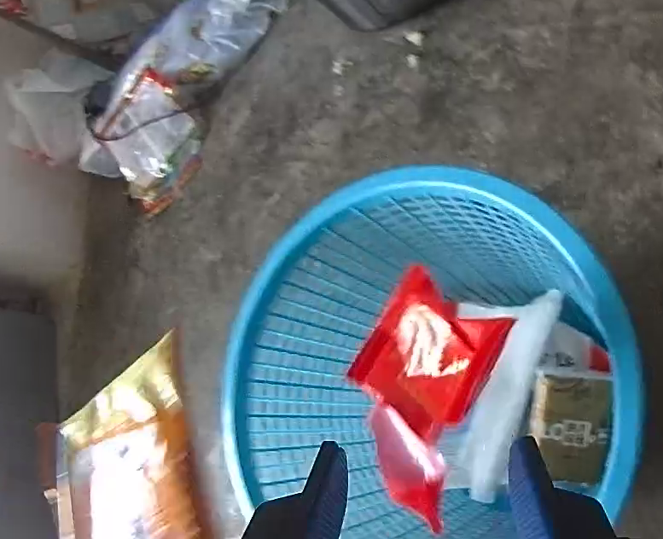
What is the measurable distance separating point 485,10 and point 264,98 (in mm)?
349

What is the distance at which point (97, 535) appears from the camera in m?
0.83

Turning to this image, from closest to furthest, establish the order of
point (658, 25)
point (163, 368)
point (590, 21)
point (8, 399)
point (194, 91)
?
point (658, 25) → point (590, 21) → point (163, 368) → point (194, 91) → point (8, 399)

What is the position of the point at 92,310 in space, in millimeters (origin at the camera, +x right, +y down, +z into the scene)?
(-489, 68, 988)

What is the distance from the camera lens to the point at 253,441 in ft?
1.05

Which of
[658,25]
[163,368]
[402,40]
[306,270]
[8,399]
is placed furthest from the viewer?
[8,399]

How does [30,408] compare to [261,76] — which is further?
[30,408]

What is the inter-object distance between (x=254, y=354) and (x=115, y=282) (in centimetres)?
70.0

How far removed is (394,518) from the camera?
0.32 m

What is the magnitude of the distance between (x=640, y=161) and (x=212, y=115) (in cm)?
67.1

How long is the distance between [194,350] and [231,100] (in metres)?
0.40

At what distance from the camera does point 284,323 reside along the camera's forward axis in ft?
1.14

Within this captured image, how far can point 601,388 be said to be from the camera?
0.940ft

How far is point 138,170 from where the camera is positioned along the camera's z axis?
34.96 inches

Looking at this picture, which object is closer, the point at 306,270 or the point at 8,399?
the point at 306,270

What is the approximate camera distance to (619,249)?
1.263ft

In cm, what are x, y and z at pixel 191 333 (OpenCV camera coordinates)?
(-20.3, 8.7, 73.3)

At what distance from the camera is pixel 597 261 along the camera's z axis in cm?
19.9

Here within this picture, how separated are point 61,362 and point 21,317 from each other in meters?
0.15

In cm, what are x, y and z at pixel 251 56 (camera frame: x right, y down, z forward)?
(-14.4, -35.3, 82.1)

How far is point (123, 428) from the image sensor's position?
2.663 feet

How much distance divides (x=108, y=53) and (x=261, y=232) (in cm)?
73.8

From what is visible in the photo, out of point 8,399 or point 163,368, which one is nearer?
point 163,368
